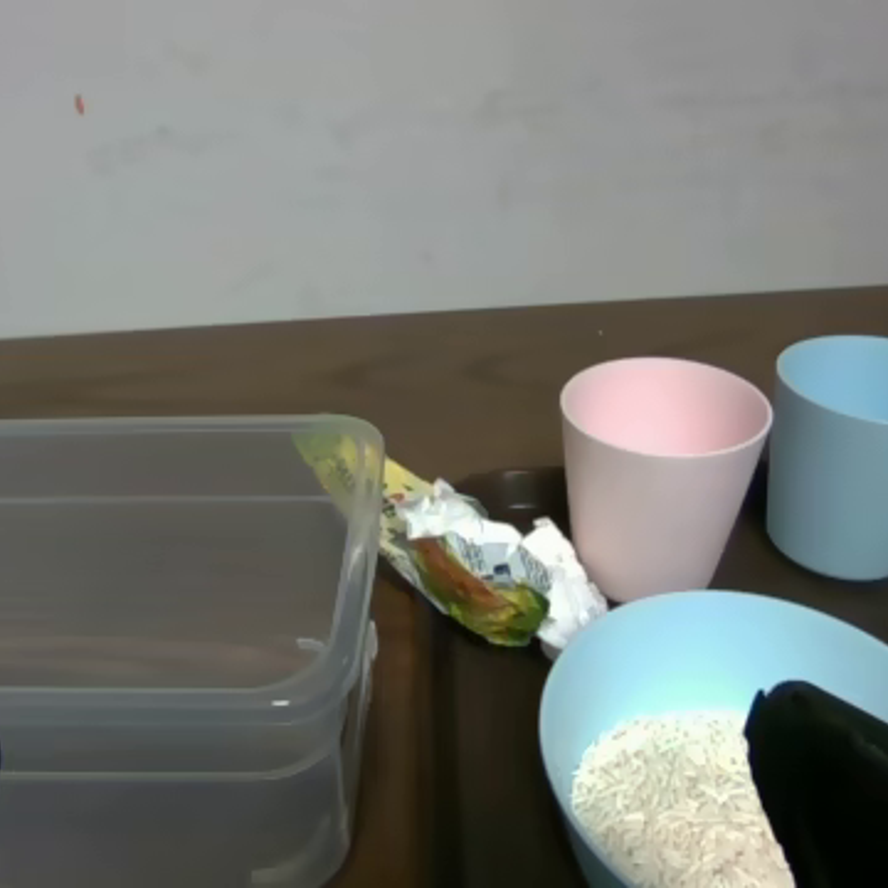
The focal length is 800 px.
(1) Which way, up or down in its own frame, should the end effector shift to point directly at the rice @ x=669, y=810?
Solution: down
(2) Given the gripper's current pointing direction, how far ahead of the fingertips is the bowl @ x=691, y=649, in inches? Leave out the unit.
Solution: 5.4
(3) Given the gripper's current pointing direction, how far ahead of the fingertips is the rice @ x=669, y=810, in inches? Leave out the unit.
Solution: 3.8
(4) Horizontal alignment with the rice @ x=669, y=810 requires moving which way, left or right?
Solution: right
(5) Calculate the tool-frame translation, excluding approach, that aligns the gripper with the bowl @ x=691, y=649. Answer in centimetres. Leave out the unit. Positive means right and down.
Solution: [10.6, 10.5]
